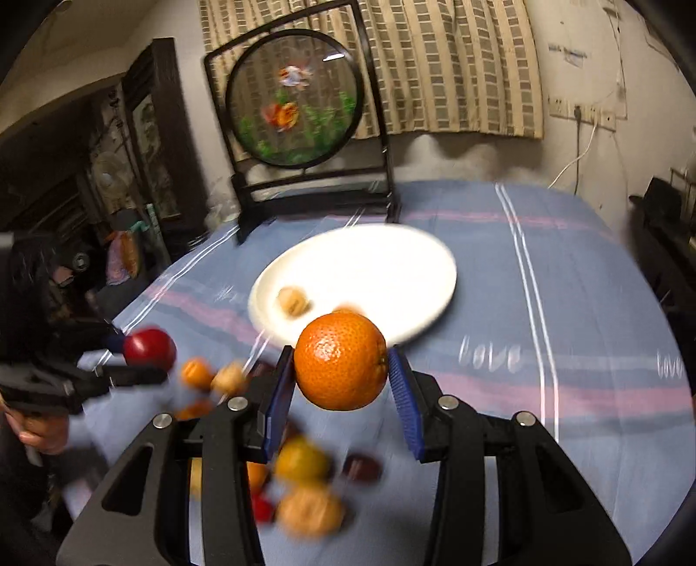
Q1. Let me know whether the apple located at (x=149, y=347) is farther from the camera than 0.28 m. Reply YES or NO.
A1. NO

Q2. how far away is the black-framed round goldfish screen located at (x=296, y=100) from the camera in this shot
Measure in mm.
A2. around 414 mm

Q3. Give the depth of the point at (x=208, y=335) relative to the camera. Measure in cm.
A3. around 33.3 cm

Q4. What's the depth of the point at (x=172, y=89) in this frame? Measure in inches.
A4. around 41.2 in

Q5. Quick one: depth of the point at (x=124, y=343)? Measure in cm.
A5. around 14.5 cm

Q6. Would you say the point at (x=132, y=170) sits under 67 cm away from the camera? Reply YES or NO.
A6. NO

